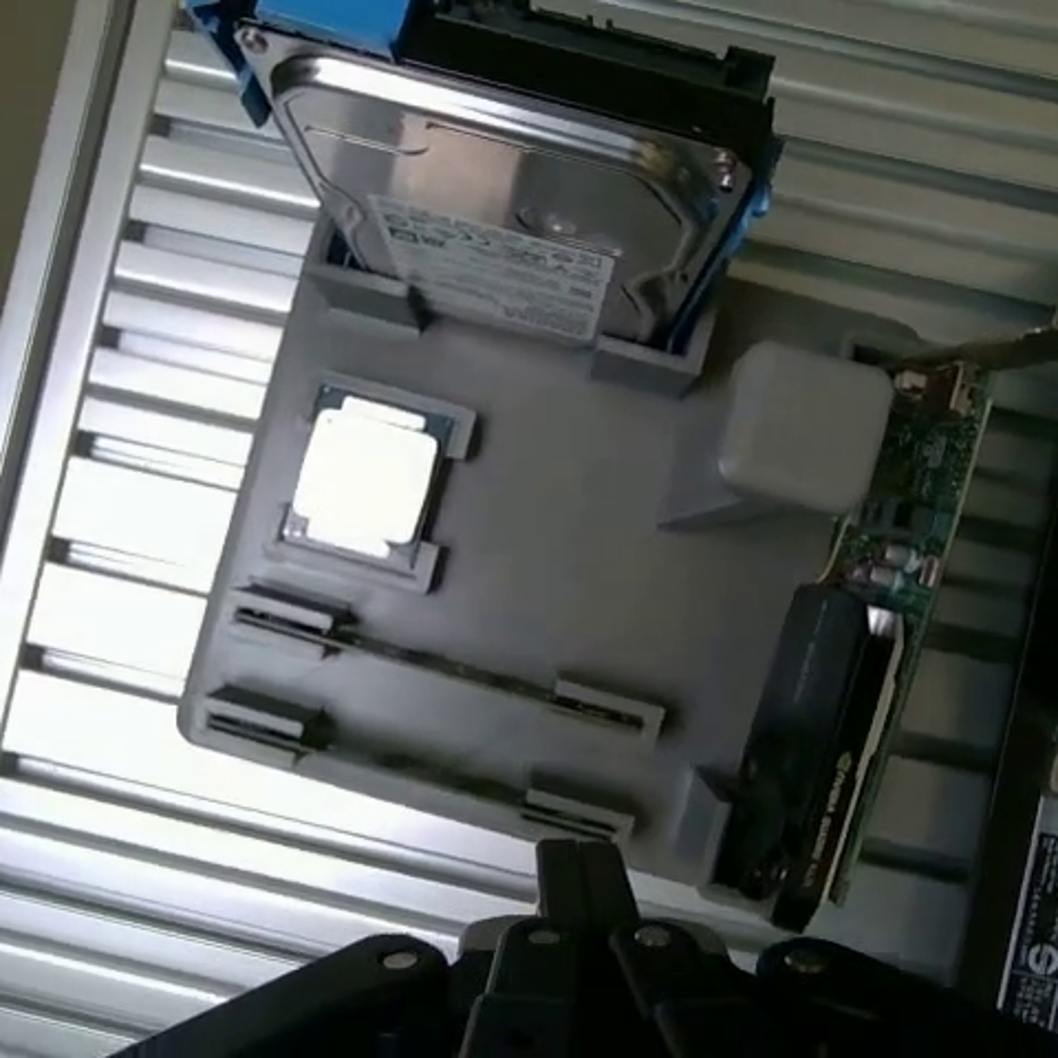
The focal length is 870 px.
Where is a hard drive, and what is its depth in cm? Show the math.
Pixel: (552, 175)
Opposite edges: (269, 111), (747, 218)
Size in the image = √((747 − 269)² + (218 − 111)²) = 490 px
Real size ≈ 10.0 cm
Depth = focal length × real size ÷ size in the image = 870 × 10.0 ÷ 490 = 17.8 cm
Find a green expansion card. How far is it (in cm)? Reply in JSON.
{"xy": [891, 545], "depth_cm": 23.3}
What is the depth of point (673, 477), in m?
0.287
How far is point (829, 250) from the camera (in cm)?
31.1
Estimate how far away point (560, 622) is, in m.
0.300
